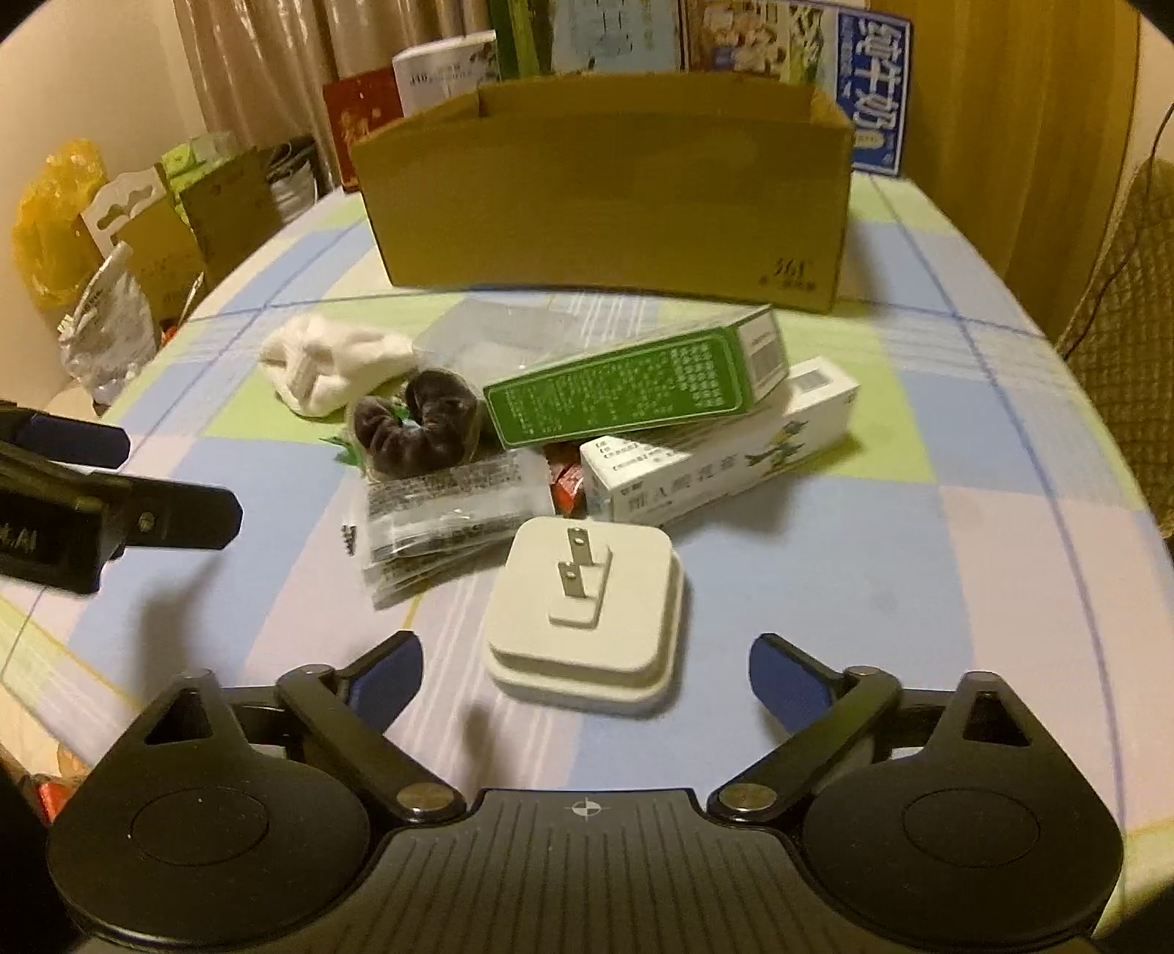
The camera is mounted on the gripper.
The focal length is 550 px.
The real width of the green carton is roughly 33 millimetres.
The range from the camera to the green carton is 175 millimetres.
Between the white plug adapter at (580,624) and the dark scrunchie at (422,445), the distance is 108 millimetres.
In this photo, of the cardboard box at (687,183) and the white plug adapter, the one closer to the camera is the white plug adapter.
